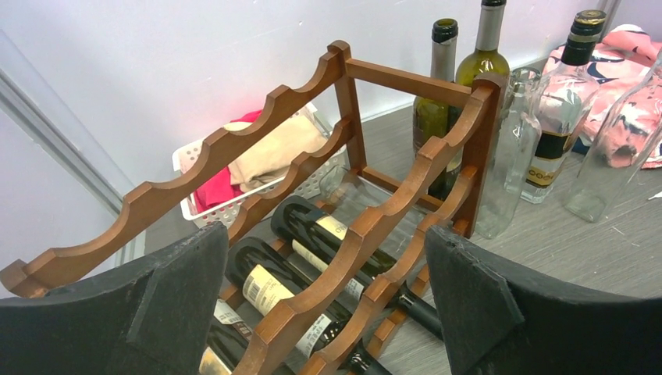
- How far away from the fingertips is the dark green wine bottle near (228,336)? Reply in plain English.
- The dark green wine bottle near (228,336) sits 0.312 m from the gripper's fingertips.
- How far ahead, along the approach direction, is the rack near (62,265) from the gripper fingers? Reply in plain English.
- In the pointing direction, the distance still to close between the jaws and the rack is 0.054 m.
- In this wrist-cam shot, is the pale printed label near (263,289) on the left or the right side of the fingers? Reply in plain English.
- With respect to the fingers, the pale printed label near (263,289) is located on the left.
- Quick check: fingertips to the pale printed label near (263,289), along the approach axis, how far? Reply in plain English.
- Counting only the direction the gripper points, the pale printed label near (263,289) is ahead of the jaw tips by 0.095 m.
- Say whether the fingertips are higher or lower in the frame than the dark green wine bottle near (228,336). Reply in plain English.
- In the frame, the fingertips appear higher than the dark green wine bottle near (228,336).
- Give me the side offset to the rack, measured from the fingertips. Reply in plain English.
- The off-center distance of the rack from the gripper centerline is 0.230 m to the left.
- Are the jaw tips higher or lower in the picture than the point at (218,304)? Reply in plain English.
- The jaw tips are higher in the picture.
